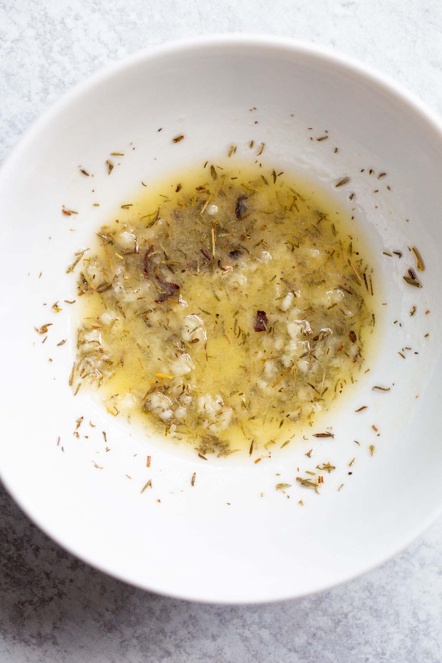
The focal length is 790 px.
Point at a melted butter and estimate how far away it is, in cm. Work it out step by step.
Position in the image: (227, 308)
Edge pixels: (78, 350), (369, 268)
Size in pixels = √((369 − 78)² + (350 − 268)²) = 302 px
True size ≈ 7.3 cm
Depth = focal length × true size / size in pixels = 790 × 7.3 / 302 = 19.1 cm
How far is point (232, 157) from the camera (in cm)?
18.5
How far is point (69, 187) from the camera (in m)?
0.175
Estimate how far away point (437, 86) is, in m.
0.179
